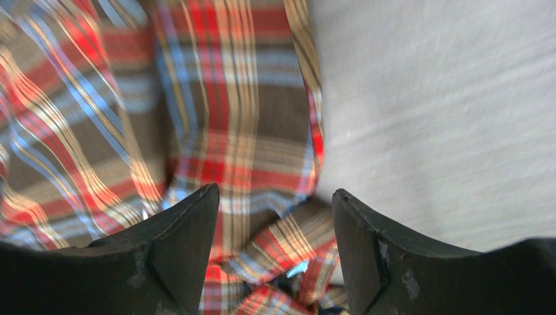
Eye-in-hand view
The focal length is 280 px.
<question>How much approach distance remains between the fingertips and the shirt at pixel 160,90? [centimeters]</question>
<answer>9.4 centimeters from the fingertips.</answer>
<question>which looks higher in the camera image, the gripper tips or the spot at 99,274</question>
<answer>In the camera image, the gripper tips appear higher than the spot at 99,274.</answer>
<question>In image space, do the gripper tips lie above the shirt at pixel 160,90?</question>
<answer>No.</answer>
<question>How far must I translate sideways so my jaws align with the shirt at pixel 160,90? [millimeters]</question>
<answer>87 millimeters left or so.</answer>
